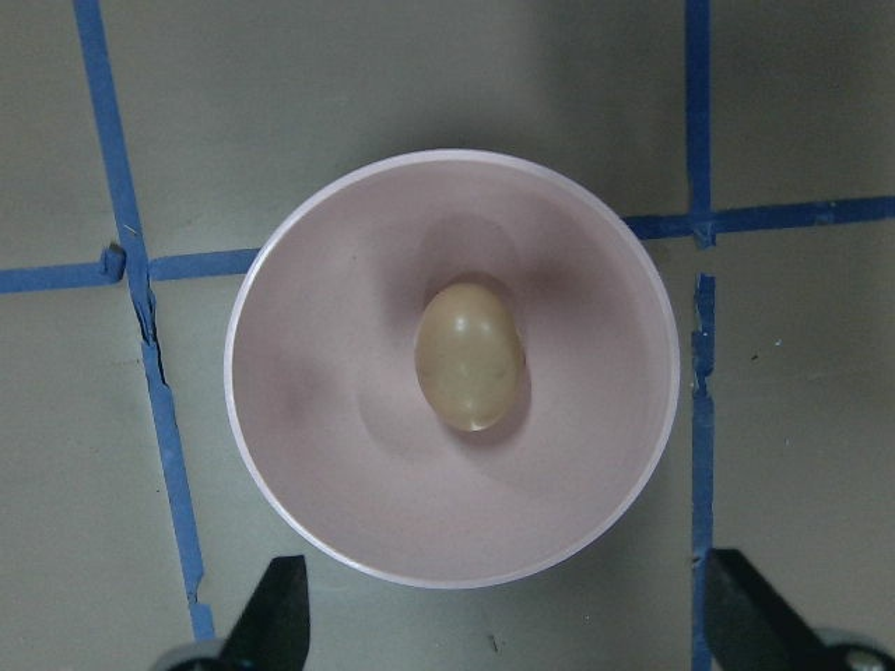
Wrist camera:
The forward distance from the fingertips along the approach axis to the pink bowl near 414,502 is 10 cm.
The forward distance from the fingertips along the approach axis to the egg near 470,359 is 9 cm.
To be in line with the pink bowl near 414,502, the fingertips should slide 3 cm left.
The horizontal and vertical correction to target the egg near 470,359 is 1 cm left and 4 cm up.
